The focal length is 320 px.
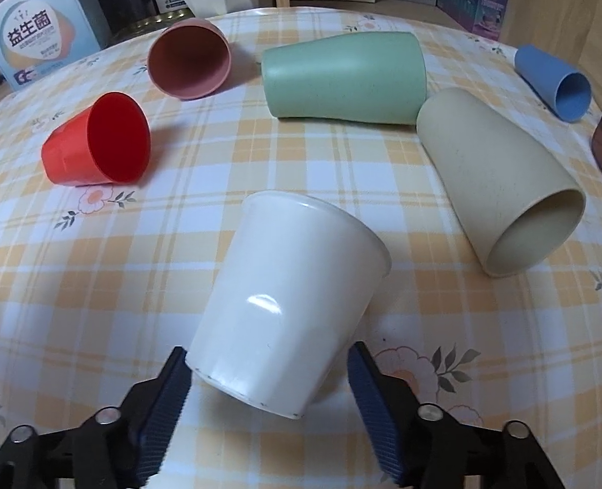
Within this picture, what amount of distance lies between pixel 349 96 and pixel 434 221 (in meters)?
0.10

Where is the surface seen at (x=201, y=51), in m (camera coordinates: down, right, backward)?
(-0.191, -0.090, -0.257)

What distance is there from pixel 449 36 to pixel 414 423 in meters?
0.50

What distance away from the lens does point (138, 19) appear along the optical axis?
51.0 centimetres

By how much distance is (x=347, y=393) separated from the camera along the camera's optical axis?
0.421ft

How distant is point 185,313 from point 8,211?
22.5cm

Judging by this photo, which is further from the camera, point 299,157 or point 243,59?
point 243,59

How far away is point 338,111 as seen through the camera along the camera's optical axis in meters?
0.20

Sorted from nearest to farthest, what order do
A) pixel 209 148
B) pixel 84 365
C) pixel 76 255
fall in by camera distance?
pixel 84 365 < pixel 76 255 < pixel 209 148

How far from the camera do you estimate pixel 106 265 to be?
16.4 centimetres

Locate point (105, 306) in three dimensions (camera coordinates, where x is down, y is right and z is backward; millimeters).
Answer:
(33, -108, -150)

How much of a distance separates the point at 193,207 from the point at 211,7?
396 millimetres

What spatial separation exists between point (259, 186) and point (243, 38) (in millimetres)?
265

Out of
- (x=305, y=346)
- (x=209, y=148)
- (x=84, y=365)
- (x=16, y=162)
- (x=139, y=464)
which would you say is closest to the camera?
(x=139, y=464)

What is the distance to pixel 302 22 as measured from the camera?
0.34m

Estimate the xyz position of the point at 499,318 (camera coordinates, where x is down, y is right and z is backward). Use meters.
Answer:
(0.036, 0.110, -0.145)

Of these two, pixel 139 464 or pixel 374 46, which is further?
pixel 374 46

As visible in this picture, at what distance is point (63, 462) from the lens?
0.05 metres

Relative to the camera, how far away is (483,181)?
132 mm

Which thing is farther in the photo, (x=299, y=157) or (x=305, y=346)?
(x=299, y=157)

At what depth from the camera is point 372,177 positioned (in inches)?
7.67

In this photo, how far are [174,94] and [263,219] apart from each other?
210 millimetres

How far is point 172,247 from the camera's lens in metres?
0.17
